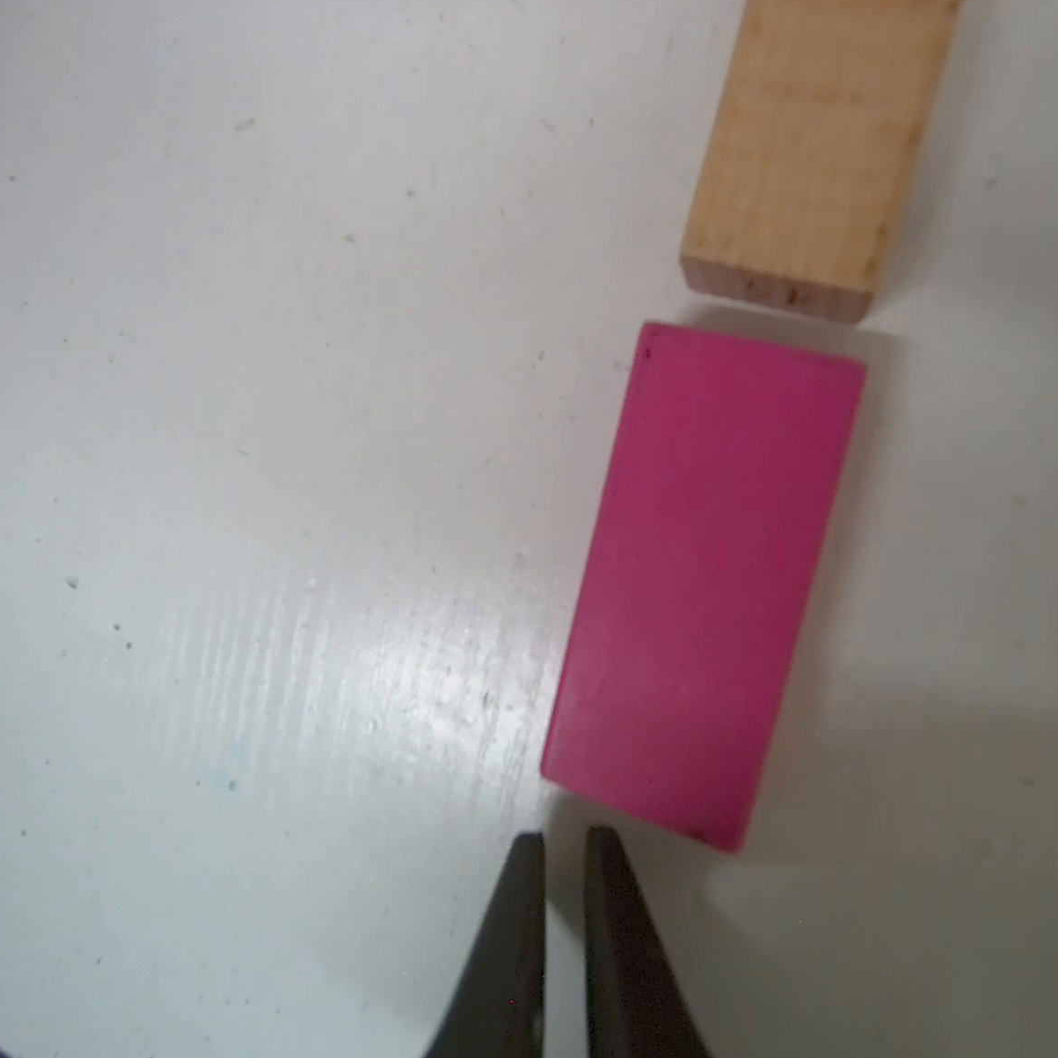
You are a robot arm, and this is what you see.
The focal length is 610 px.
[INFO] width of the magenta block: 3 cm
